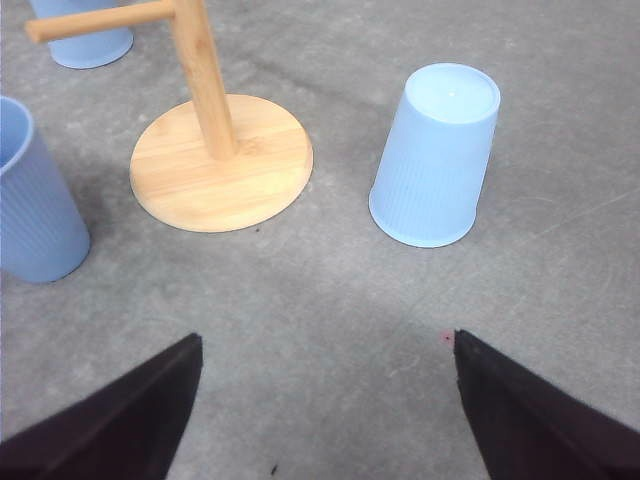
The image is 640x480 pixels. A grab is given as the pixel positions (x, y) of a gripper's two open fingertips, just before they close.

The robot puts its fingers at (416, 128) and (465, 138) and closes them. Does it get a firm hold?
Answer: No

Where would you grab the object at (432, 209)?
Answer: [[376, 125], [505, 153]]

